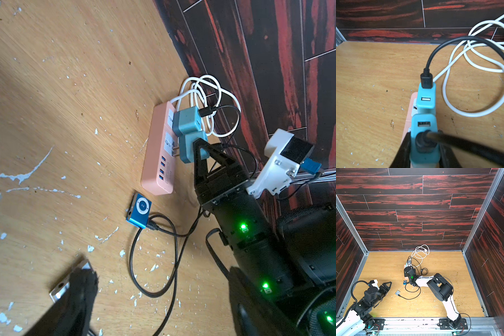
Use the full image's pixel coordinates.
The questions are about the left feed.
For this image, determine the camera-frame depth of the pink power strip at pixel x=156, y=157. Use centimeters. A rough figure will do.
Approximately 30 centimeters.
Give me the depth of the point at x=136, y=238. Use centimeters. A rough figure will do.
Close to 27 centimeters.
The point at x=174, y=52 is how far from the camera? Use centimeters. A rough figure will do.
Approximately 47 centimeters.
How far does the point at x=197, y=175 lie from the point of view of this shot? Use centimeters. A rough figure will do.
About 26 centimeters.
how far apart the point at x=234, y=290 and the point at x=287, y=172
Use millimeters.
It's about 171 millimeters.
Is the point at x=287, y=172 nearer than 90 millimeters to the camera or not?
No.
